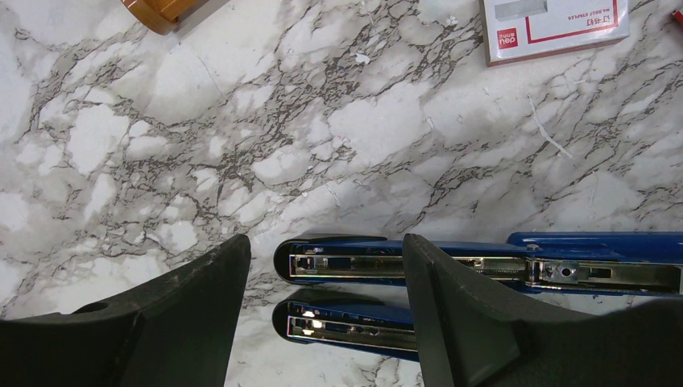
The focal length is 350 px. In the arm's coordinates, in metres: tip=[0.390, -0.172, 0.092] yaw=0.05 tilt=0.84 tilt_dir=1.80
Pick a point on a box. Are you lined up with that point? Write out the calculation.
Box: at (534, 28)
Where the gripper would land if it went straight down: (355, 221)
Error right in the picture ≈ 0.099 m
Error up in the picture ≈ 0.106 m
Picture right, in the arm's axes = (cos(yaw), sin(yaw)) = (cos(0.05), sin(0.05)) = (0.999, 0.050)
Picture up, in the arm's axes = (-sin(yaw), cos(yaw)) = (-0.050, 0.999)
Move = error right * picture right + error up * picture up = 0.099 * (0.999, 0.050) + 0.106 * (-0.050, 0.999) = (0.094, 0.111) m
Goal = tip + move = (0.390, -0.172) + (0.094, 0.111) = (0.484, -0.061) m
Distance to move = sqrt(0.094^2 + 0.111^2) = 0.145 m
Lined up (within 0.02 m)? 0.145 >= 0.02, so no
